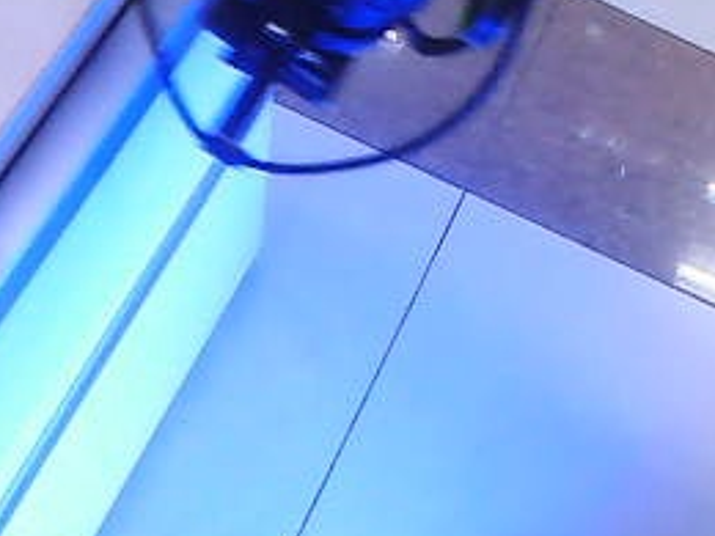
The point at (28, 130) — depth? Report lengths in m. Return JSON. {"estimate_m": 0.51}
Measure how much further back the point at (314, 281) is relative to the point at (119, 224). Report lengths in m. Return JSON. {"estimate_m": 0.55}
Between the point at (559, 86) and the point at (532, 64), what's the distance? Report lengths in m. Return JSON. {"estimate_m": 0.04}
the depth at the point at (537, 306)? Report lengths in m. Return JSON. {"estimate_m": 1.29}
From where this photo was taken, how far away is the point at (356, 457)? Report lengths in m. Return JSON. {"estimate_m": 1.22}
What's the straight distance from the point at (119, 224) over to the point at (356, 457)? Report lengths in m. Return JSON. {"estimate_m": 0.55}
